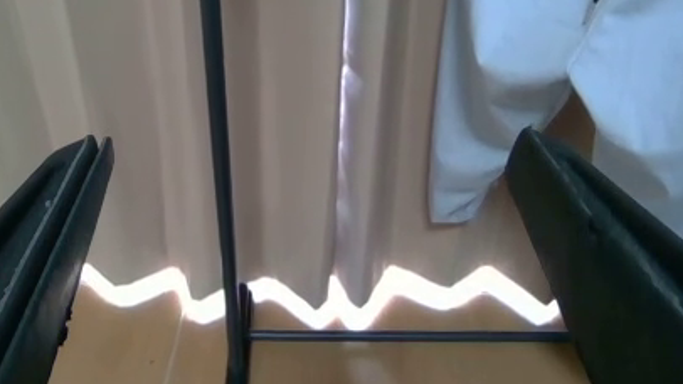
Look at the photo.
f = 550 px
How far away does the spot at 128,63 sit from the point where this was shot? 79.3 centimetres
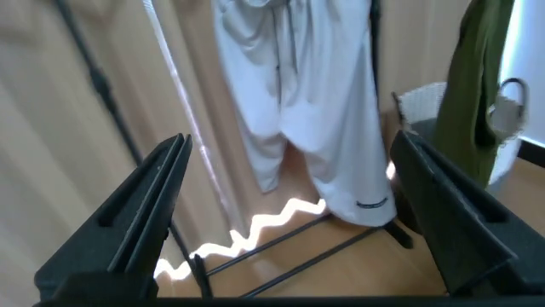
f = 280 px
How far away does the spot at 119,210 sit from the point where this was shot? 13.3 centimetres
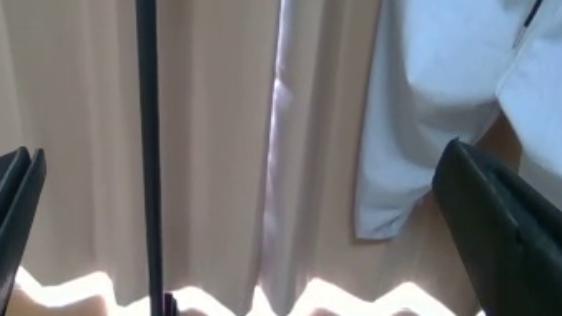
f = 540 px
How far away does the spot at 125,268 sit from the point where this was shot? 98.9 centimetres
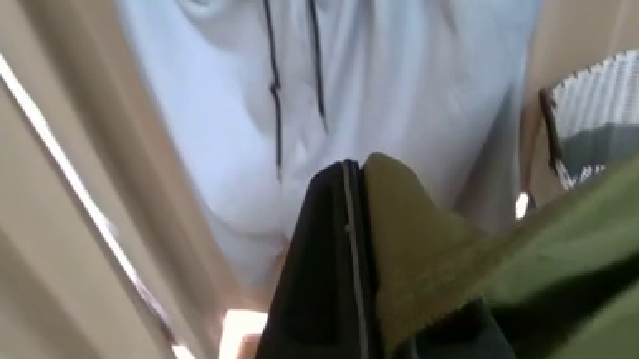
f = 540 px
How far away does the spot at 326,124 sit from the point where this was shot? 52.7 centimetres
